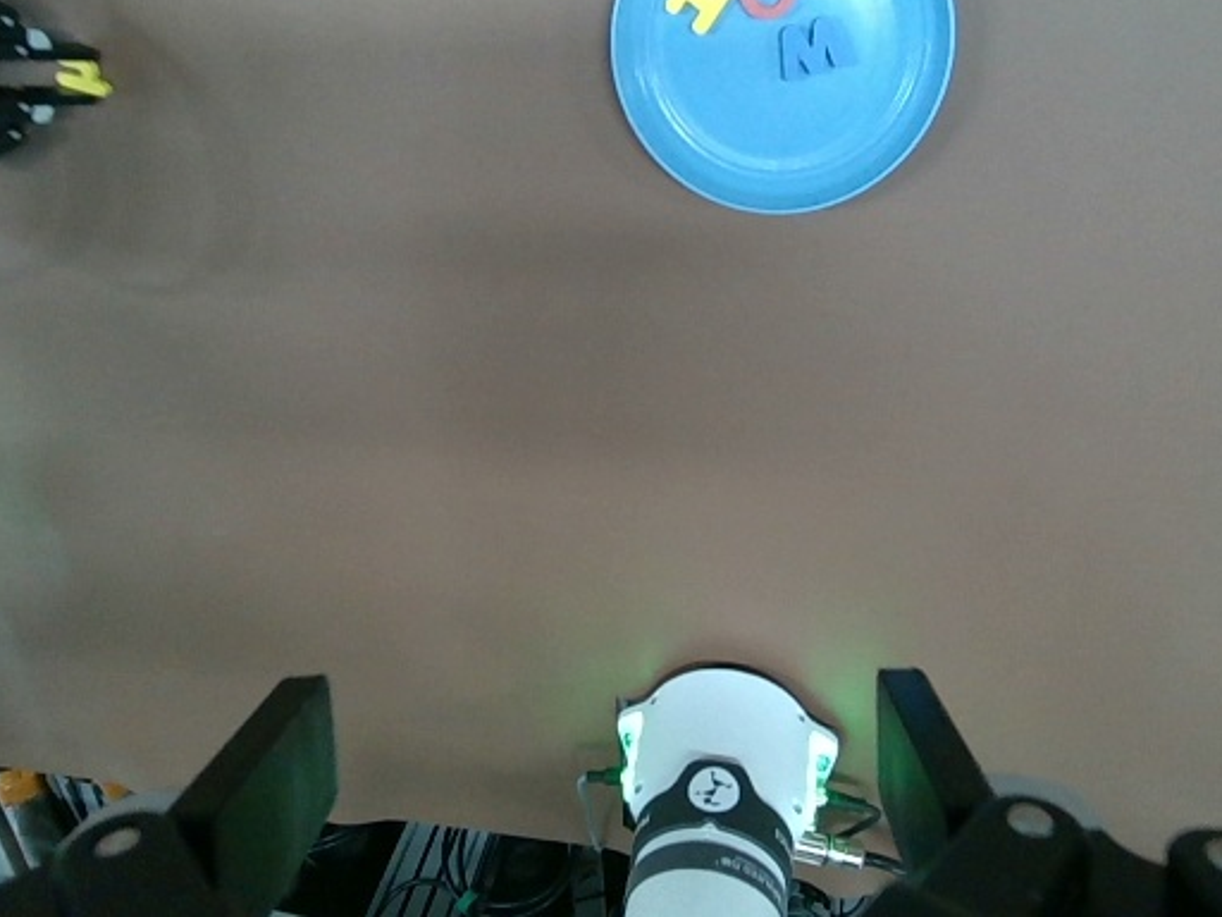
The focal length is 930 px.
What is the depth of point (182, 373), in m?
0.725
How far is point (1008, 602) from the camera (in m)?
0.693
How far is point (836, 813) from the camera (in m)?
0.805
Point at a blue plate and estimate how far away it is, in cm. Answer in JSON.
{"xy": [784, 22], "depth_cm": 54.2}
